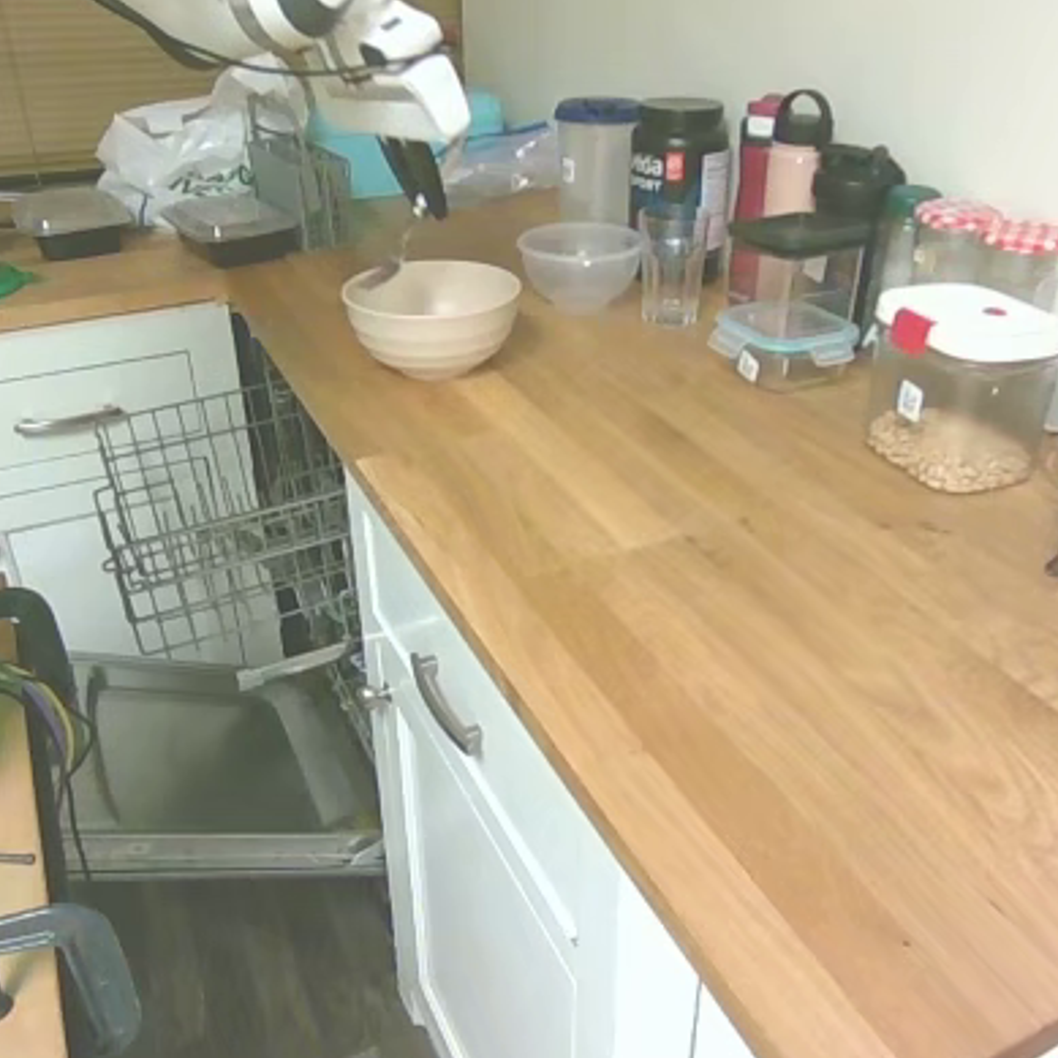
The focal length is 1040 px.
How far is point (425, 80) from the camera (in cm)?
95.5
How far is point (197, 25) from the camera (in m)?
0.885
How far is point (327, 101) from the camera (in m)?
1.083
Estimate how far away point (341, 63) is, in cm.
97.6
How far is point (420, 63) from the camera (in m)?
0.957
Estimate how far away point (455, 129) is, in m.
0.987
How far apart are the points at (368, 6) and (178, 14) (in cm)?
16.7
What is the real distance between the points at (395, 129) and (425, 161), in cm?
5.1
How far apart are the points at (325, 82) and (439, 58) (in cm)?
16.2
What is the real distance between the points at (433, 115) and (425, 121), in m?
0.022
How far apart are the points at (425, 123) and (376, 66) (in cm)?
6.7
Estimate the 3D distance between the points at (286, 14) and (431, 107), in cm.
15.6
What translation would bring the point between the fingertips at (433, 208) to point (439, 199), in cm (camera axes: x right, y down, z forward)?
0.7, -0.6, -1.1
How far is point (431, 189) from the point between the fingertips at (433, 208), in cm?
3.0
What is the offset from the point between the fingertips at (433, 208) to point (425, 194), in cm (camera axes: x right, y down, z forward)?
-0.5, -0.6, -2.9
